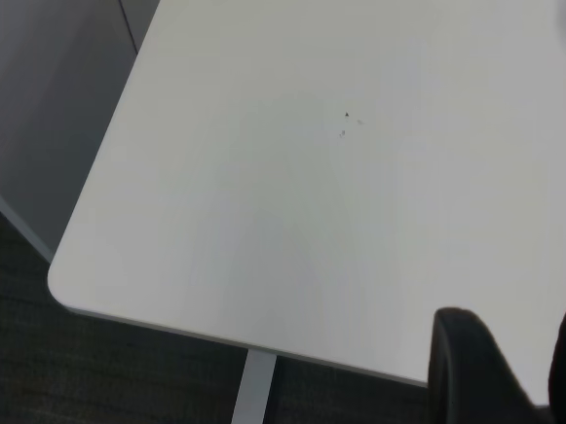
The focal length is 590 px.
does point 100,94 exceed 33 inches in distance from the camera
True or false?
True.
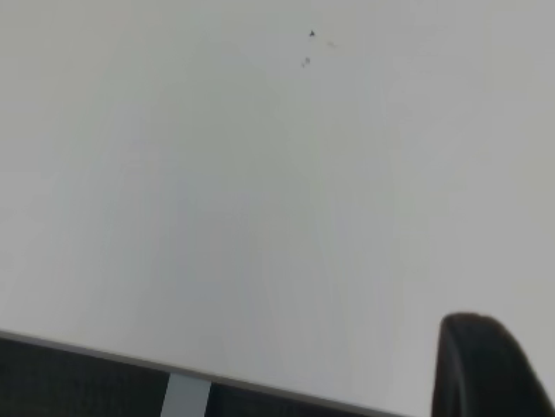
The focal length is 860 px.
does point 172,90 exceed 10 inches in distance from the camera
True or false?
True.
